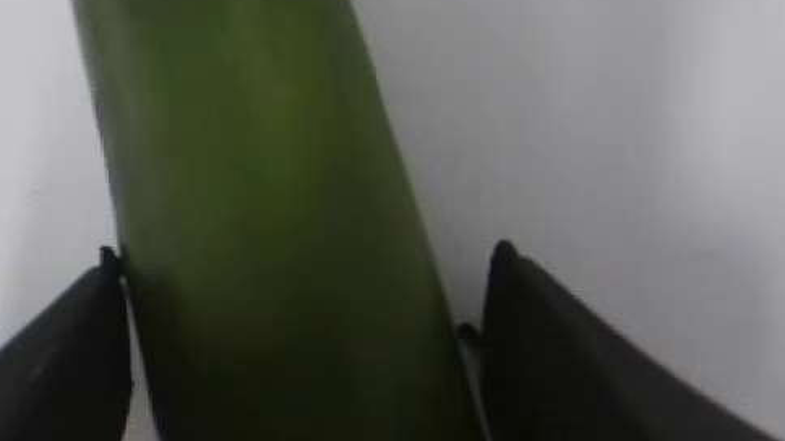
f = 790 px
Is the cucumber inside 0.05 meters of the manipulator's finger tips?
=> yes
